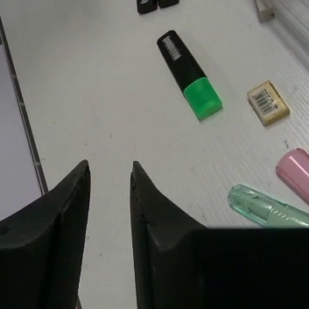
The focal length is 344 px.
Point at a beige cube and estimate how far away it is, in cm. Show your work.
Location: (268, 102)
Edges: (256, 87), (279, 120)
Size in pixels = sqrt((279 - 256)**2 + (120 - 87)**2) = 40 px
True size ~ 3.4 cm
Depth = focal length * true size / size in pixels = 344 * 3.4 / 40 = 29.2 cm
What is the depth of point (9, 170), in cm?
44.7
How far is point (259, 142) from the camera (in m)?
0.298
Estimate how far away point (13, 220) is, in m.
0.085
